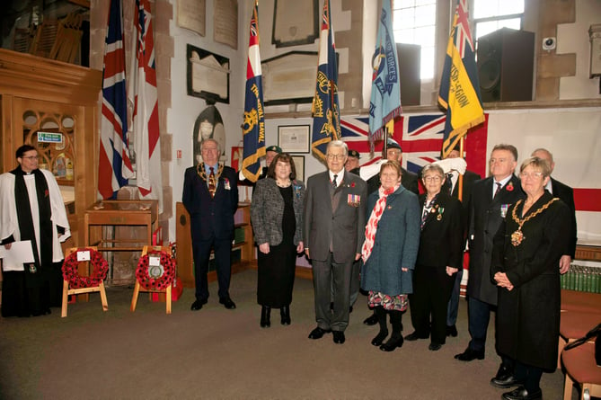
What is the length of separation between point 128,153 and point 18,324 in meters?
2.08

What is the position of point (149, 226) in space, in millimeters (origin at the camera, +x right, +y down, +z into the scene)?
(-1516, 271, 4398)

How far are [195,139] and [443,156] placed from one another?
3046 millimetres

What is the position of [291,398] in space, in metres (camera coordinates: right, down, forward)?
(-0.05, 1.15, 2.55)

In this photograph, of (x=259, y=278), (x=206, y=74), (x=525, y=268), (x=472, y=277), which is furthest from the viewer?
(x=206, y=74)

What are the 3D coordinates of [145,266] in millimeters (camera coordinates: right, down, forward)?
(-1435, 614, 4043)

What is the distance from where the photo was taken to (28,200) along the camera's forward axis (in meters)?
3.86

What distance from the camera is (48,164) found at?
4.32 metres

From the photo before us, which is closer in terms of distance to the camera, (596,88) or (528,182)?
(528,182)

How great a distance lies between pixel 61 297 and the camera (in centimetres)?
409

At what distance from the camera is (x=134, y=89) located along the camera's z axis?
4980mm

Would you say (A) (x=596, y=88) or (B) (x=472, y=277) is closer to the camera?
(B) (x=472, y=277)

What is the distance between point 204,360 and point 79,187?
259 cm

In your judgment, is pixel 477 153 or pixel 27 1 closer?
pixel 477 153

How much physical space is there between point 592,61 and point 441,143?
1.58 m

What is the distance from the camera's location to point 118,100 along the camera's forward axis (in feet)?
15.8

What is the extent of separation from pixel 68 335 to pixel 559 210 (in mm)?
3531

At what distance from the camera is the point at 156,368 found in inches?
114

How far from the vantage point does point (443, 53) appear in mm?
5297

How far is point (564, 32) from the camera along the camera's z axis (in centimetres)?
443

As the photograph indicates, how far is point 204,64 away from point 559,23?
13.0ft

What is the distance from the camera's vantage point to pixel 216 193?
13.6ft

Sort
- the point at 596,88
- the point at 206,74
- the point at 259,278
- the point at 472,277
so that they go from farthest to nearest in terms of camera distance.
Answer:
the point at 206,74 → the point at 596,88 → the point at 259,278 → the point at 472,277
